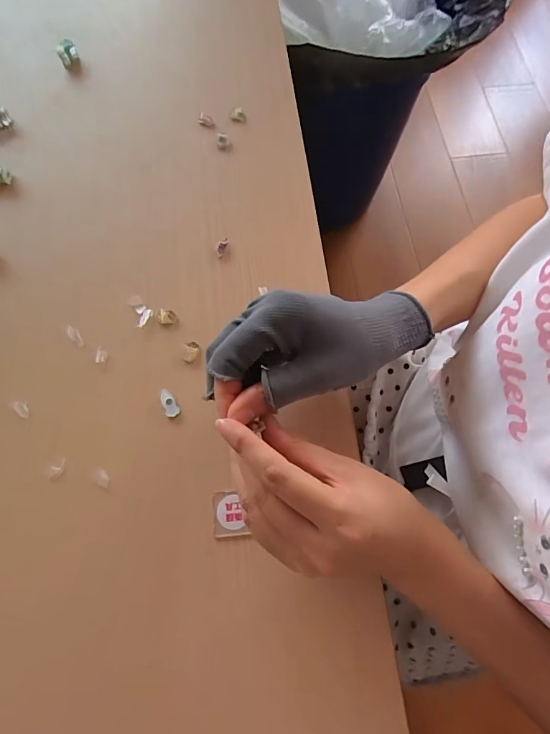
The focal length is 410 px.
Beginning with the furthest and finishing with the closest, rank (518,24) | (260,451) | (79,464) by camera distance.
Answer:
(518,24), (79,464), (260,451)

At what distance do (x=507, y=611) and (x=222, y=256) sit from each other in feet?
1.060

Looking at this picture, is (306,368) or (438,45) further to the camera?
(438,45)

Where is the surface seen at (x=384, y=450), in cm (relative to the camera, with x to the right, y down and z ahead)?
(13.3, 10.2, 50.5)

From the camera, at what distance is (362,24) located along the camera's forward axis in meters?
0.723

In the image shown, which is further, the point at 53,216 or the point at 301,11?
the point at 301,11

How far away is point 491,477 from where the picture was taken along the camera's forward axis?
0.861 feet

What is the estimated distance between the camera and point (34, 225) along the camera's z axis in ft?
1.215

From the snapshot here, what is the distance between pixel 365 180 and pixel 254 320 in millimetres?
927

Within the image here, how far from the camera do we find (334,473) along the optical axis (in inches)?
9.14

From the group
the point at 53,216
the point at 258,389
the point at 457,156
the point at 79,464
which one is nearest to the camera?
the point at 258,389

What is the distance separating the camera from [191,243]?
0.365 m

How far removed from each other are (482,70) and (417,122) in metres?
0.287

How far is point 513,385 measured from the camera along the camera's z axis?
0.825 feet

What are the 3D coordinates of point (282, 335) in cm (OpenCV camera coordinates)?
(0.4, -1.8, 23.4)

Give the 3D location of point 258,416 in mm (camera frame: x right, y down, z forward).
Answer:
(-9, 29, 240)

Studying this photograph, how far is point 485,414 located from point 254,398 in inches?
6.09

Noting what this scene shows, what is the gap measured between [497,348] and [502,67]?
1594 mm

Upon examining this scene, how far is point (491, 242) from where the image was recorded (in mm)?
324

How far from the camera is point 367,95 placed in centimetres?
74.1

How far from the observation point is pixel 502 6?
27.89 inches

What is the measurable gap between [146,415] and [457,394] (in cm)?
23.0

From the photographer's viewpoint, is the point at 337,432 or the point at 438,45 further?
the point at 438,45
